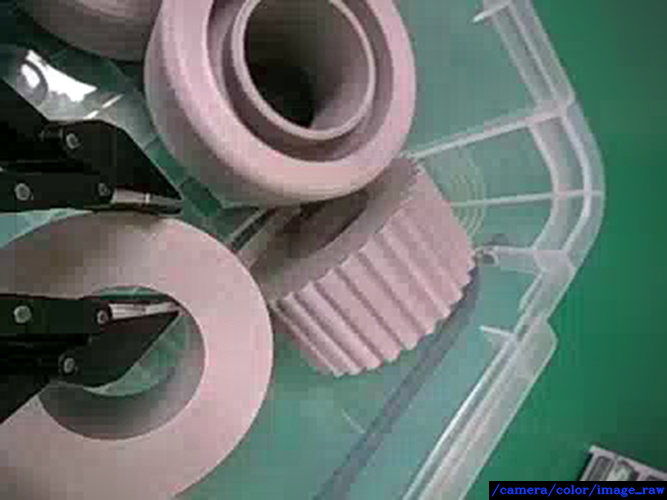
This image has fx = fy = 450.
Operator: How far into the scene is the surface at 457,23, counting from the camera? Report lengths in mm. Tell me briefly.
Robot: Close to 181mm.
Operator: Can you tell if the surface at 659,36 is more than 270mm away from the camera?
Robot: yep
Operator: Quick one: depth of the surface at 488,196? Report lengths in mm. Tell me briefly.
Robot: The surface at 488,196 sits about 232mm away.
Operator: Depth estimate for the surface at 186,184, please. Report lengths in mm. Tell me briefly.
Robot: Estimated at 242mm.
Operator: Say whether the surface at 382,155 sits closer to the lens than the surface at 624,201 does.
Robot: yep
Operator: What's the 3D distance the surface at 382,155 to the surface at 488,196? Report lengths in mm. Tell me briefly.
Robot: 84mm or so.
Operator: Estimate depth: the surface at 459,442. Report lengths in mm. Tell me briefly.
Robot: Somewhere near 156mm.
